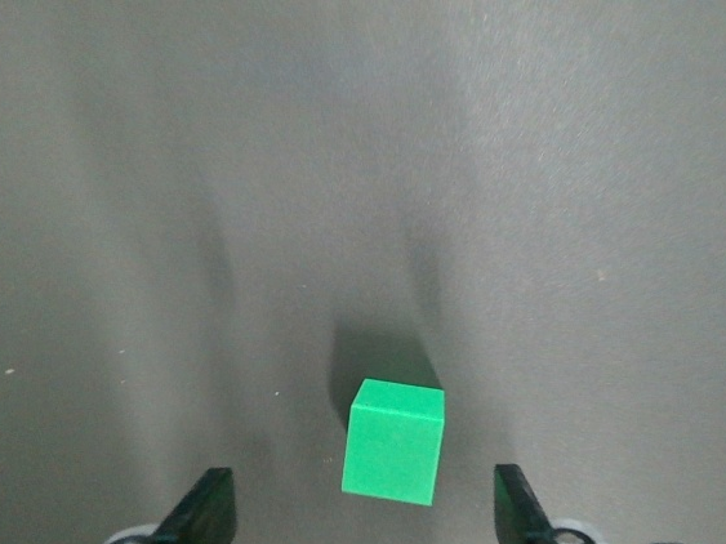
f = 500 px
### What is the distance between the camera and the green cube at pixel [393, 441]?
Its depth is about 7.3 inches.

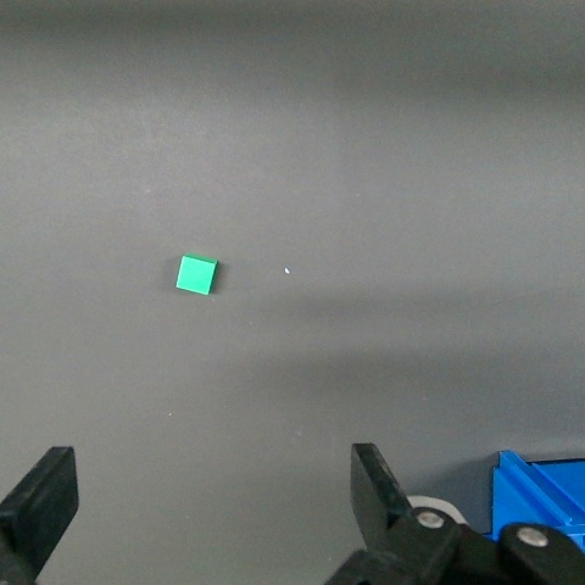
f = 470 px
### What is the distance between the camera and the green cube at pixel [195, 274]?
Its depth is about 20.1 inches.

